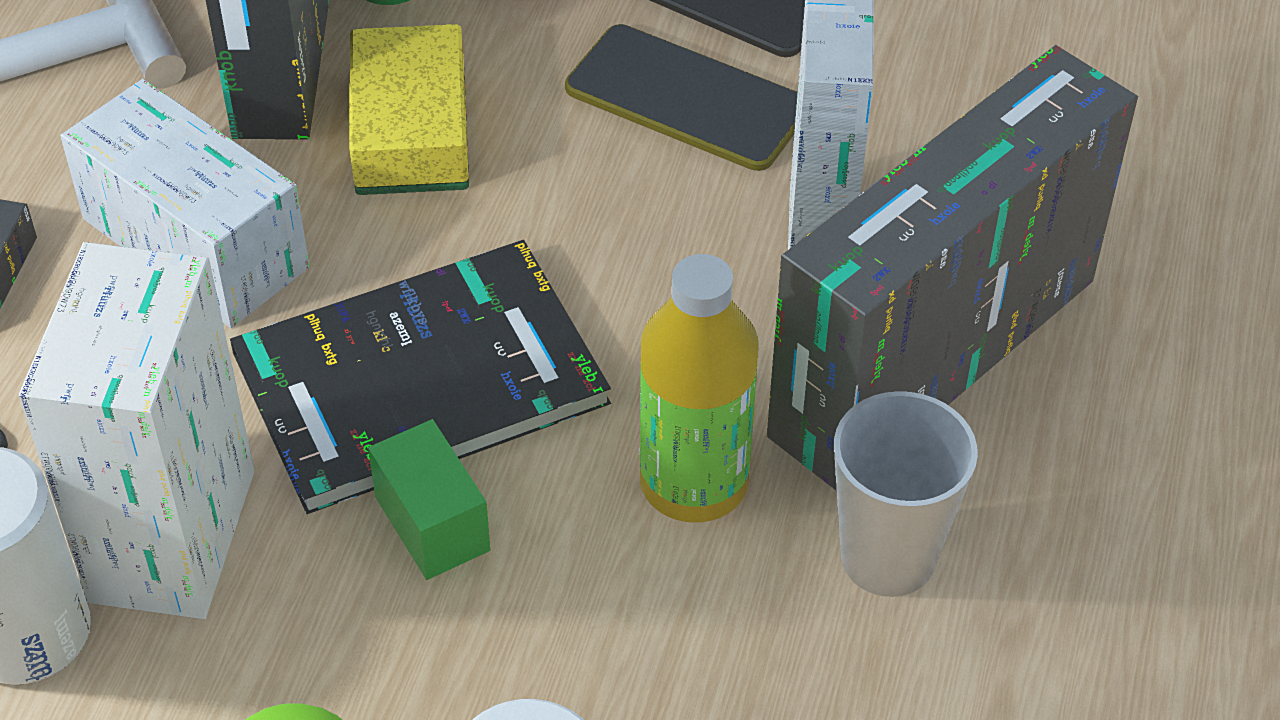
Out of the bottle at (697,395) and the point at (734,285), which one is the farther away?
The point at (734,285).
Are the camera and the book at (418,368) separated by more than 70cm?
Yes.
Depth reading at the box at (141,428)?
Around 105.6cm.
